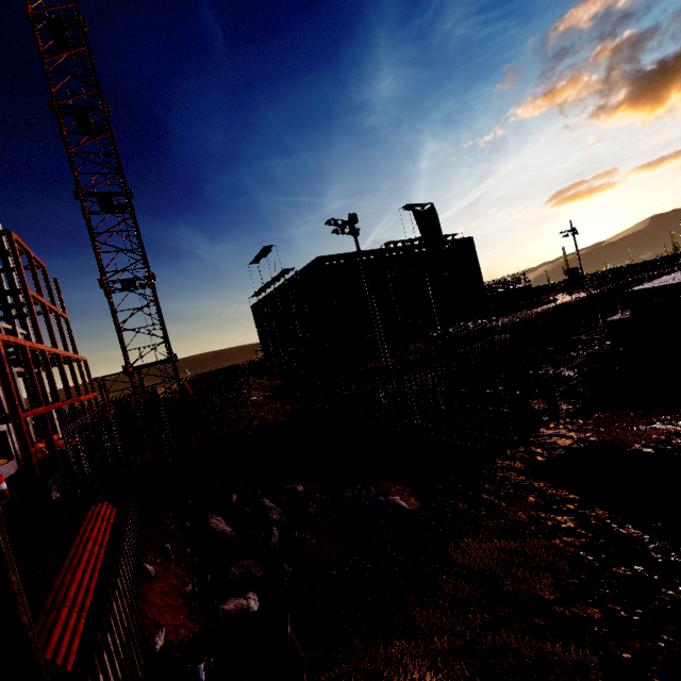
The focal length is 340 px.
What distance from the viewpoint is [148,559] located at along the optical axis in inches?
449

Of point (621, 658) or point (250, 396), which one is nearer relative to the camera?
point (621, 658)

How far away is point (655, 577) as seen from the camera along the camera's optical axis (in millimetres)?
4312

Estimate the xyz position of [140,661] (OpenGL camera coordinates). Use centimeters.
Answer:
(-473, -761, -808)

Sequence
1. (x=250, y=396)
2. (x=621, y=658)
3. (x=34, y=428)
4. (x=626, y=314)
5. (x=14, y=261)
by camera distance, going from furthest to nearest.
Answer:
(x=34, y=428) > (x=250, y=396) > (x=14, y=261) > (x=626, y=314) > (x=621, y=658)

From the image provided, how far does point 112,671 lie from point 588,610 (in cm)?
796

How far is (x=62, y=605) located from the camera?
566cm

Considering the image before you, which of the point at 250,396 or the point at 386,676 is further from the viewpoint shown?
the point at 250,396

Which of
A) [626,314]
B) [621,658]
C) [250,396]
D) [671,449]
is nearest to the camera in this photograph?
[621,658]

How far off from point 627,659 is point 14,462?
1333 inches

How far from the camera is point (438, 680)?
12.3 feet

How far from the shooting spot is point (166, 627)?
9383 millimetres

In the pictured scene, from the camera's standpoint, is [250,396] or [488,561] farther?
[250,396]

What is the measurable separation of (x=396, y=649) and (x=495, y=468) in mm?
4847

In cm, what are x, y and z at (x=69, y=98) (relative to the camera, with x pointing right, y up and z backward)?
(-1516, 1355, -1906)

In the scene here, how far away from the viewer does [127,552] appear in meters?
9.77

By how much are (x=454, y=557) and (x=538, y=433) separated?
5.14m

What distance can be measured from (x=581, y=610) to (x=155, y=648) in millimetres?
9752

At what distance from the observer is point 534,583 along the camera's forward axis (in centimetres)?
466

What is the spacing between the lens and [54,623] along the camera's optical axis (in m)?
5.28

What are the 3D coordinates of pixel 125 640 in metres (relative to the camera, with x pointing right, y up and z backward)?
(-4.59, -6.38, -7.26)

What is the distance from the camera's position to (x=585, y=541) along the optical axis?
516 centimetres

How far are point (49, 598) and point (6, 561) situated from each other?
3.70 m
